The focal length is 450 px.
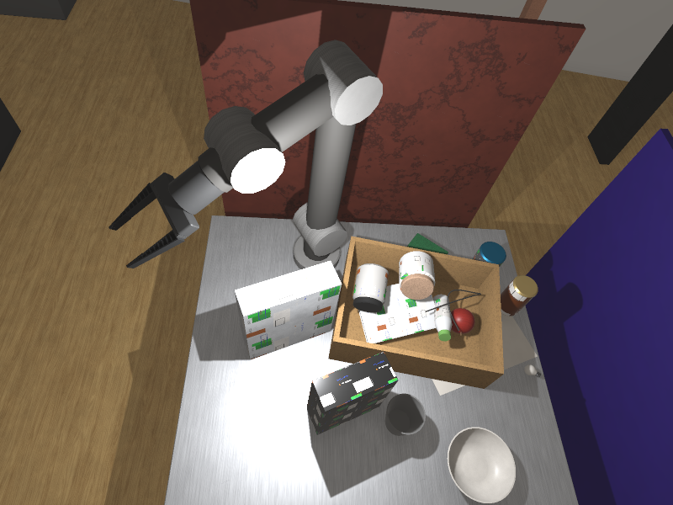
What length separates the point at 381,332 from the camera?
1.155m

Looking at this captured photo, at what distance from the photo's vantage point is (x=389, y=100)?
4.091 ft

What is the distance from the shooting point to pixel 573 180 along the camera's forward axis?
2.455 metres

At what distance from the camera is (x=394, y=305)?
117.4cm

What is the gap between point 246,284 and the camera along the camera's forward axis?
1.227 m

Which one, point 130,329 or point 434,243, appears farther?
point 130,329

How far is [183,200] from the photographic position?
77.5 cm

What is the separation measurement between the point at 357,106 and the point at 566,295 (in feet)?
3.361

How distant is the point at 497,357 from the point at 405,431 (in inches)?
10.88

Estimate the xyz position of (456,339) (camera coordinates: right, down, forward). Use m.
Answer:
(0.318, 0.231, 1.201)

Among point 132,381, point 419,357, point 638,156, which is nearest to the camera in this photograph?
point 419,357

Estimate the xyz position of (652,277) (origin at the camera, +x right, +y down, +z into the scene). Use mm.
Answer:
(769, 60, 1102)

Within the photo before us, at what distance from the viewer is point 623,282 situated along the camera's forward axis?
119.6 cm

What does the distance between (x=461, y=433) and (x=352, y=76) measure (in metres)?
0.802

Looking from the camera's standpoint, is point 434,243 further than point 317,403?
Yes

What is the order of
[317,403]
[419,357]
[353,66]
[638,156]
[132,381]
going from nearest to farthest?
[353,66] < [317,403] < [419,357] < [638,156] < [132,381]

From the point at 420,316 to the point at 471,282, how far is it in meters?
0.207

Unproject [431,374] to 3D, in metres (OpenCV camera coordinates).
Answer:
(0.235, 0.302, 1.116)

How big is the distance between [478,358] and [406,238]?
1.314 ft

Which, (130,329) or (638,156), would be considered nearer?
(638,156)

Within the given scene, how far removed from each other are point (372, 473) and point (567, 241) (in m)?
0.953

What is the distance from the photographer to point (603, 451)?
1244mm

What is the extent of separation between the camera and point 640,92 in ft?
7.415
